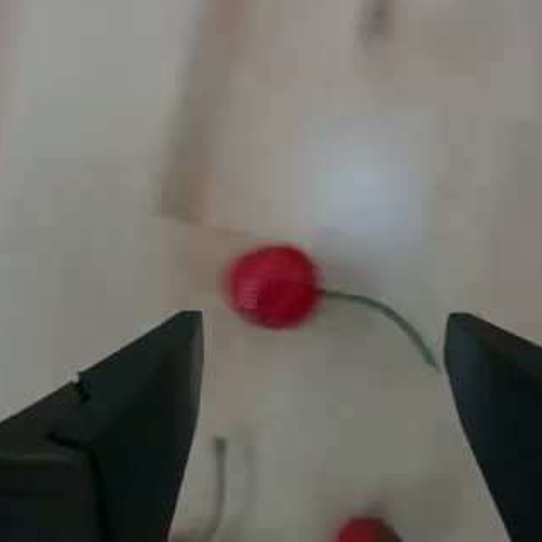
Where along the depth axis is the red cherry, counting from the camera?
Approx. 5.4in
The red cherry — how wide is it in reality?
Approx. 0.9in
